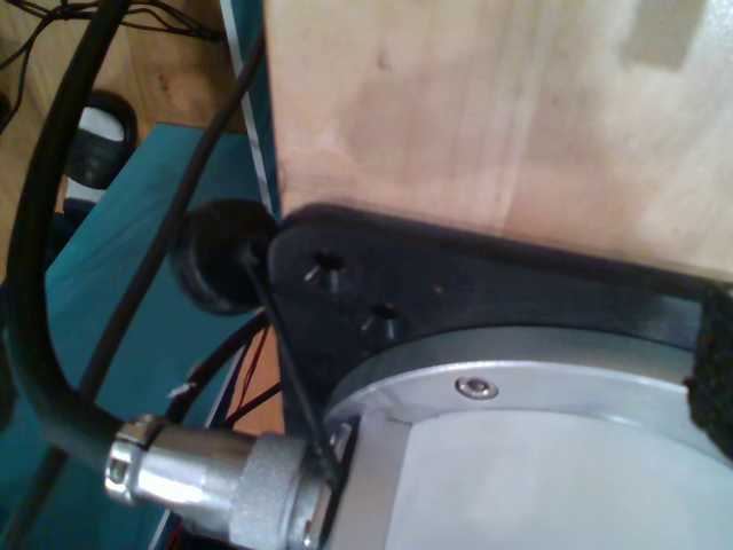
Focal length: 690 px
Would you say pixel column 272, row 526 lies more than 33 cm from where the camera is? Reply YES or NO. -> NO.
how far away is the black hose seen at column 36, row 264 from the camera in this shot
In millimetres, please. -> Roughly 194 mm.
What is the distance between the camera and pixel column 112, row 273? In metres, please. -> Around 1.072 m.
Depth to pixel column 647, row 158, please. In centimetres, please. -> The camera is 10.8 cm from pixel column 647, row 158.
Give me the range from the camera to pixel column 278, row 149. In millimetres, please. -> Estimated at 125 mm.
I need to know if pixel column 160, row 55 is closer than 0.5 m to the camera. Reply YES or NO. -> NO.
